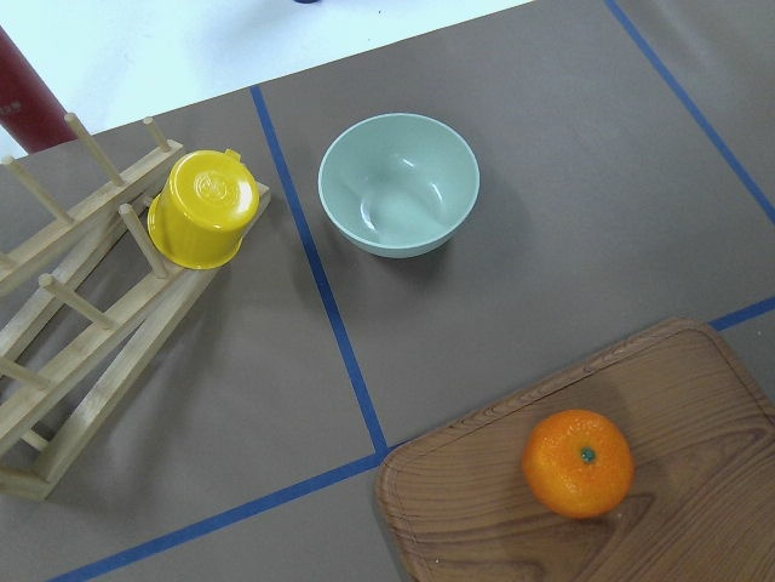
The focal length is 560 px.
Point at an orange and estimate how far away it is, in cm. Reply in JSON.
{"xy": [577, 457], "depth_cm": 36.5}
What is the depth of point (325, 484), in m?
0.426
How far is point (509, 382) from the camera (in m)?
0.452
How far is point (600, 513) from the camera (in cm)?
36.8
